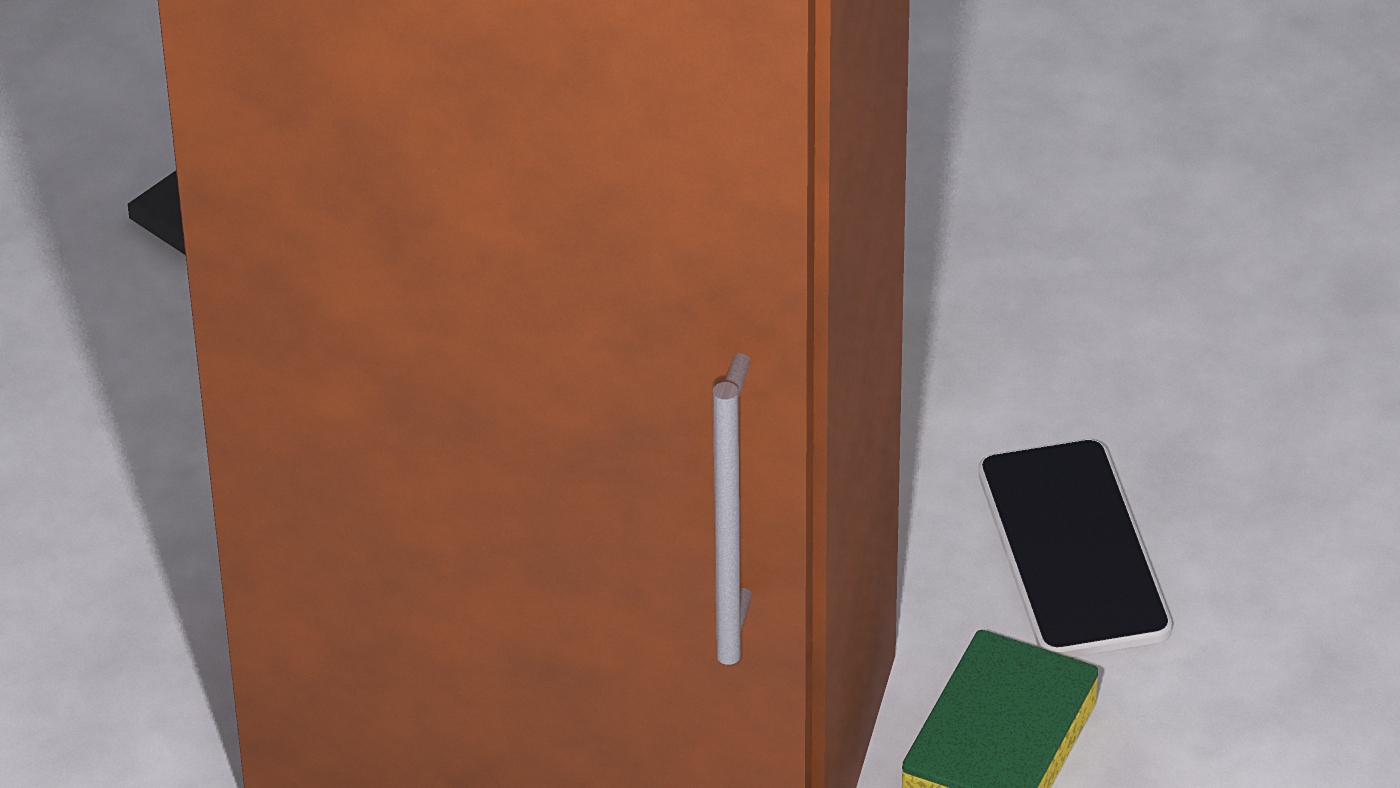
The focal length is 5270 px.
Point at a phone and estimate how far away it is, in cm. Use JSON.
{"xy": [1074, 548], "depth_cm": 272.0}
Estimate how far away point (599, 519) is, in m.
2.394
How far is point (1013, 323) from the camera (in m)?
2.852
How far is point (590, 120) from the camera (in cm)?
222.3
